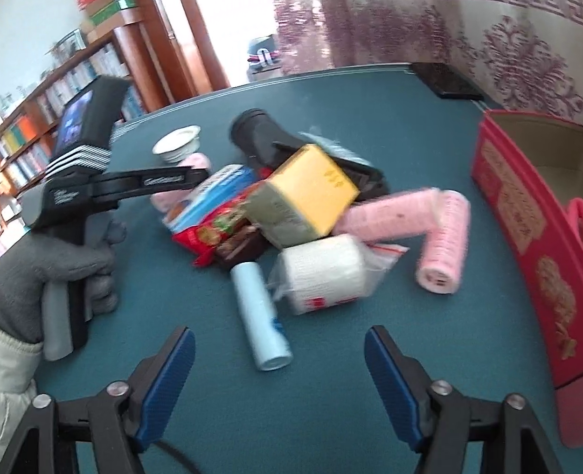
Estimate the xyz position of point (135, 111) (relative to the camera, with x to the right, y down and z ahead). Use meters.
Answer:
(-0.777, -0.654, 1.198)

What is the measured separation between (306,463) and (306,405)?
0.107 ft

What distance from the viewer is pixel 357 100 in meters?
0.36

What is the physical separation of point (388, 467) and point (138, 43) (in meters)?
1.64

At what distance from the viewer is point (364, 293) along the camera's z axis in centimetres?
14.9

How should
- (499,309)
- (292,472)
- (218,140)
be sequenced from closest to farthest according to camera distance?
(292,472) → (499,309) → (218,140)

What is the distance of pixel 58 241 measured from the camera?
15.0 cm

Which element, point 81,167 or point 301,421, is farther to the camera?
point 81,167

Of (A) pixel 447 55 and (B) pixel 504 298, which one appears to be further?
(A) pixel 447 55

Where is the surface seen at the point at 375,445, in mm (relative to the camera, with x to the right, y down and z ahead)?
(42, 100, 108)

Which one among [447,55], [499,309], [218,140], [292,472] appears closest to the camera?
[292,472]

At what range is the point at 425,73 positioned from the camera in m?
0.39

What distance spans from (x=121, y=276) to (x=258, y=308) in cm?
15.3

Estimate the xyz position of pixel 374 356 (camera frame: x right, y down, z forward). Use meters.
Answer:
(0.032, 0.045, 0.100)

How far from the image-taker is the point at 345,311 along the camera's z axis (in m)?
0.16

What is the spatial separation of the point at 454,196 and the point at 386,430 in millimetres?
152

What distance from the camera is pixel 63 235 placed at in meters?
0.15

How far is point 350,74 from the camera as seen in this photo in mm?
447

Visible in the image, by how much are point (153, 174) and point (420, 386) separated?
7.99 inches

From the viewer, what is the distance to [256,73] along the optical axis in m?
2.88

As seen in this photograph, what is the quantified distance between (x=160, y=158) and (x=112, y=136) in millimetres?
219

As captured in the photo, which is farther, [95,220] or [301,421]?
[95,220]

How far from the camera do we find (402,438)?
0.06 metres
